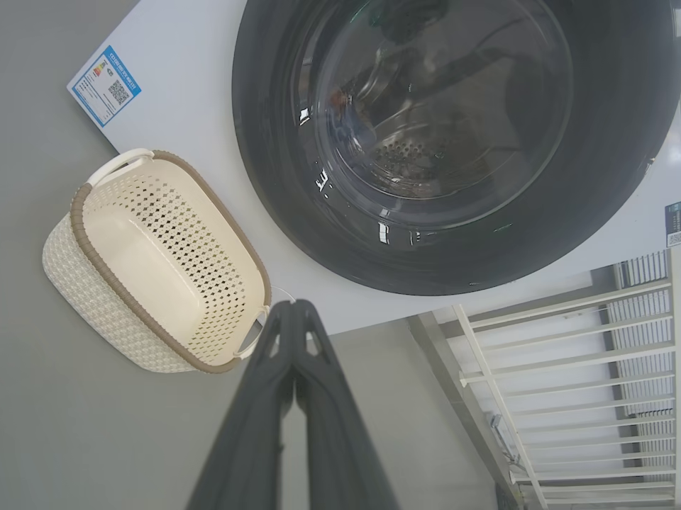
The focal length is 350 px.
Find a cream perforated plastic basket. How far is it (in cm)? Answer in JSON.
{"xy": [152, 264], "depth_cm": 55.6}
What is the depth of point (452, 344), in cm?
175.5
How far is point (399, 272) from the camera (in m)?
0.48
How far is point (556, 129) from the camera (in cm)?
37.0
